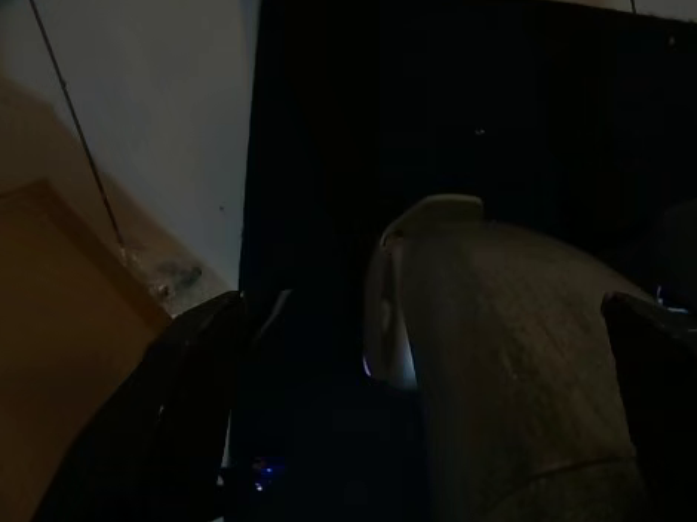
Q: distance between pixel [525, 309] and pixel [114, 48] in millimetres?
489 millimetres
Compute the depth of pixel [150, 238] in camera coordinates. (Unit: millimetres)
559 millimetres
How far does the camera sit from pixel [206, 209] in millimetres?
563 millimetres
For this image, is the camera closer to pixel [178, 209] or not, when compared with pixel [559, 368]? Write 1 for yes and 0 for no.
0
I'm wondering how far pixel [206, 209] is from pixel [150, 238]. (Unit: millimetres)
57 millimetres
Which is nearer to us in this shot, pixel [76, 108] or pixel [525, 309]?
Pixel [525, 309]
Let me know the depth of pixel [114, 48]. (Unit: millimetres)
526 millimetres
